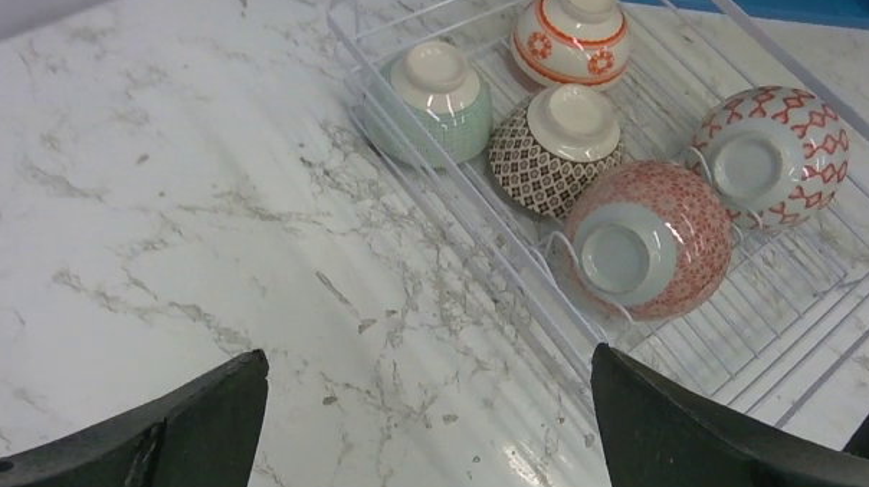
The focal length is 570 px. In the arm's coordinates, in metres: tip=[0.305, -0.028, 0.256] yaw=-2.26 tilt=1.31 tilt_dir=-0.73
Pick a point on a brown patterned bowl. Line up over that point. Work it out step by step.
Brown patterned bowl: pixel (558, 140)
Where the gripper would land: (384, 474)
Gap right in the image: about 0.120 m
Gap up in the image: about 0.231 m
Image right, in the arm's axes = (cos(yaw), sin(yaw)) = (cos(-2.26), sin(-2.26)) = (-0.636, -0.772)
Image up, in the arm's axes = (-sin(yaw), cos(yaw)) = (0.772, -0.636)
Move = gap right * image right + gap up * image up = 0.120 * (-0.636, -0.772) + 0.231 * (0.772, -0.636) = (0.102, -0.240) m
Goal = tip + move = (0.305, -0.028) + (0.102, -0.240) = (0.407, -0.268) m
Distance to move = sqrt(0.102^2 + (-0.240)^2) = 0.261 m
Lined up already (within 0.02 m)? 0.261 >= 0.02, so no
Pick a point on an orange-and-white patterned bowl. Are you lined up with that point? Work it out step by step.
Orange-and-white patterned bowl: pixel (571, 39)
Where the gripper would land: (384, 474)
Gap right in the image: about 0.148 m
Gap up in the image: about 0.353 m
Image right, in the arm's axes = (cos(yaw), sin(yaw)) = (cos(-2.26), sin(-2.26)) = (-0.636, -0.772)
Image up, in the arm's axes = (-sin(yaw), cos(yaw)) = (0.772, -0.636)
Move = gap right * image right + gap up * image up = 0.148 * (-0.636, -0.772) + 0.353 * (0.772, -0.636) = (0.178, -0.339) m
Goal = tip + move = (0.305, -0.028) + (0.178, -0.339) = (0.483, -0.367) m
Distance to move = sqrt(0.178^2 + (-0.339)^2) = 0.383 m
Lined up (within 0.02 m)? 0.383 >= 0.02, so no
